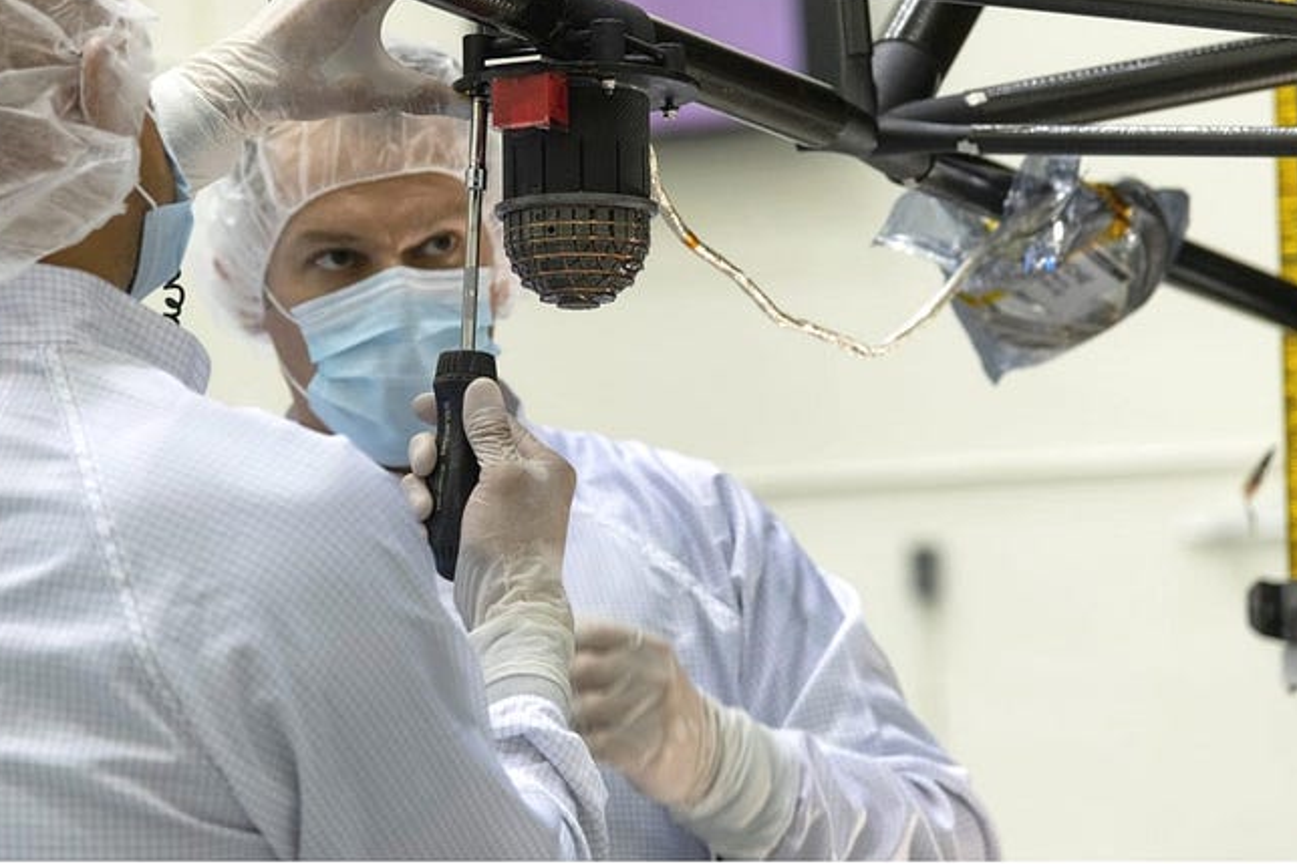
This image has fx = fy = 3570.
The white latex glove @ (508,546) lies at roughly 1.86m from the camera.
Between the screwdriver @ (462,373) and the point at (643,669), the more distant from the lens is the point at (643,669).
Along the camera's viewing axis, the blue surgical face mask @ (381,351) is 2.35m out.
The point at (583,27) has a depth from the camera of 1.67m.
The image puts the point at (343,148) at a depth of 2.41m.
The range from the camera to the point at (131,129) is 1.83m.
